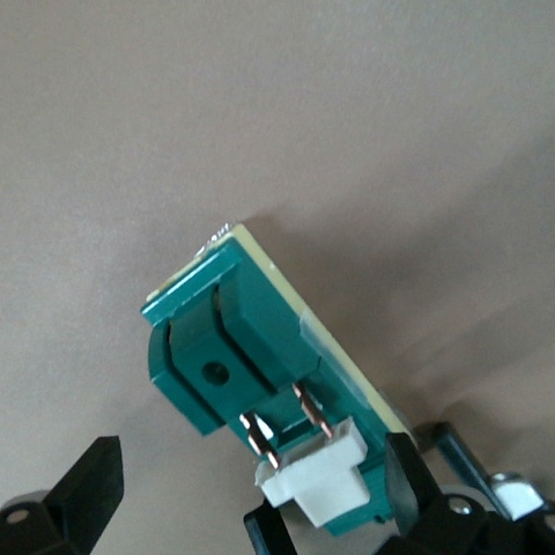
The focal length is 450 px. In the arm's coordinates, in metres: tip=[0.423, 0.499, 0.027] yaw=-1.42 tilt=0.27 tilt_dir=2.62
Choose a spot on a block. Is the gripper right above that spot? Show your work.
Block: at (259, 387)
Where the gripper would land: (254, 442)
Gap right in the picture ≈ 0.006 m
Gap up in the picture ≈ 0.033 m
Picture right, in the arm's axes = (cos(yaw), sin(yaw)) = (cos(-1.42), sin(-1.42)) = (0.150, -0.989)
Picture up, in the arm's axes = (-sin(yaw), cos(yaw)) = (0.989, 0.150)
Move = gap right × picture right + gap up × picture up = 0.006 × (0.150, -0.989) + 0.033 × (0.989, 0.150) = (0.034, -0.001) m
Target = tip + move = (0.423, 0.499) + (0.034, -0.001) = (0.457, 0.498) m
Distance to move = √(0.034² + (-0.001)²) = 0.034 m
Lined up (within 0.02 m)? 0.034 ≥ 0.02, so no
